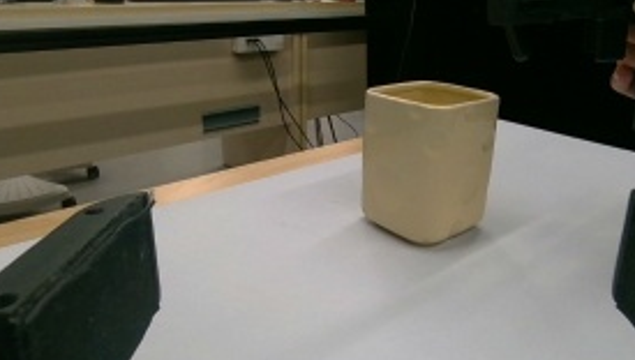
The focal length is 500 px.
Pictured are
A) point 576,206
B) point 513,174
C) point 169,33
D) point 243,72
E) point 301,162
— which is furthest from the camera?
point 243,72

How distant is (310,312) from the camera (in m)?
0.304

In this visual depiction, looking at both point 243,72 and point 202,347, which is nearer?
point 202,347

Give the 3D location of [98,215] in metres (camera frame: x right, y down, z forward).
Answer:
(-0.036, 0.006, 0.084)

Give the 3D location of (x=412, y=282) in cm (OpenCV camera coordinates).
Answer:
(6.4, 6.9, 33.4)

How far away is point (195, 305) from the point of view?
31.1cm

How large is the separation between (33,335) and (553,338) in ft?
0.940

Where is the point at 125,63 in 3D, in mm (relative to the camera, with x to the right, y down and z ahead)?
(-527, -321, 1392)

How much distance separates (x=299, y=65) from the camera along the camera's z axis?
5.588 ft

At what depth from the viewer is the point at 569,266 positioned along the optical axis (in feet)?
1.155

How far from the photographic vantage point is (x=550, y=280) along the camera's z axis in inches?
13.20

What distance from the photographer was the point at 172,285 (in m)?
0.333

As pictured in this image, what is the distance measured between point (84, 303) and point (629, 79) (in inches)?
14.74

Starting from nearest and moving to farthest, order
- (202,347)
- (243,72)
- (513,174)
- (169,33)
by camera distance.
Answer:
(202,347), (513,174), (169,33), (243,72)

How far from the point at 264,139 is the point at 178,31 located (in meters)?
0.832

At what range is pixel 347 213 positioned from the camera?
0.438 metres

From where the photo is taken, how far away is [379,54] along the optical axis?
144.6 centimetres

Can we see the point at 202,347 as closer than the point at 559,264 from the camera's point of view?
Yes

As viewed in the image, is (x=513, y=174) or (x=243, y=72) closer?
(x=513, y=174)

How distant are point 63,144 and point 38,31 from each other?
1.501 ft

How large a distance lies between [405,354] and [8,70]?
129.6cm

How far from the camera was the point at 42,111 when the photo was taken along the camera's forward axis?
4.299 ft

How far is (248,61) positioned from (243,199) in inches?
47.73
